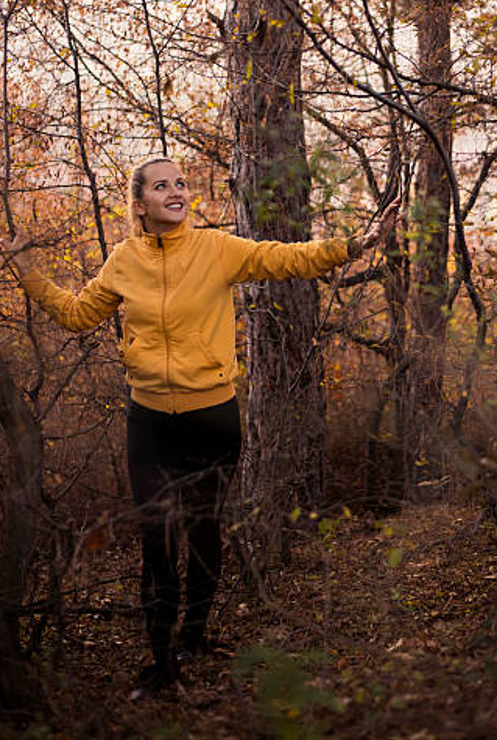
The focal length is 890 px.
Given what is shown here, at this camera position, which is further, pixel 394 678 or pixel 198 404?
pixel 198 404

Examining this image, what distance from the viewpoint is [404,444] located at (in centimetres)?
378

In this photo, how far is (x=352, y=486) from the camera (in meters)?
8.88

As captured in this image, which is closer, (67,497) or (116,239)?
(67,497)

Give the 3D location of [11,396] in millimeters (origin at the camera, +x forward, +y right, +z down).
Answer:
(3380, -893, 99)

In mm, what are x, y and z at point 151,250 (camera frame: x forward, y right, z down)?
(3876, -423, -526)

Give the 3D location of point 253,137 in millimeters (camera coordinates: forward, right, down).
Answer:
(5649, 30, -1495)

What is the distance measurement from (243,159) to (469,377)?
264cm

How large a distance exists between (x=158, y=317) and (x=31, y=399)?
712mm

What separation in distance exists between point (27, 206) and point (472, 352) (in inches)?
238

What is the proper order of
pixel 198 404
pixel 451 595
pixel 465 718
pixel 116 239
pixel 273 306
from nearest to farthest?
1. pixel 465 718
2. pixel 198 404
3. pixel 451 595
4. pixel 273 306
5. pixel 116 239

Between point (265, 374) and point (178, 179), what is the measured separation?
2152 millimetres

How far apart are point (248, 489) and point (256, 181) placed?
1.96 m

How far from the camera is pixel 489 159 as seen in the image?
6802 mm

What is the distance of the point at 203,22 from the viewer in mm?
8415

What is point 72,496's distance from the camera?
6783 millimetres

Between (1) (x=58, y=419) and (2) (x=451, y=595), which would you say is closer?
(2) (x=451, y=595)

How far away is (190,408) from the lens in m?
3.74

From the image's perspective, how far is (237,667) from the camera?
3436mm

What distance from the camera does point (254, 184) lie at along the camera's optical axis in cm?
564

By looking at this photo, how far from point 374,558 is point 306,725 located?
2.74 metres

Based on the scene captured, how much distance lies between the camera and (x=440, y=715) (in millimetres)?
2736

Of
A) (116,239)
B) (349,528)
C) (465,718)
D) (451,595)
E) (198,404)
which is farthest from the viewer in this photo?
(116,239)
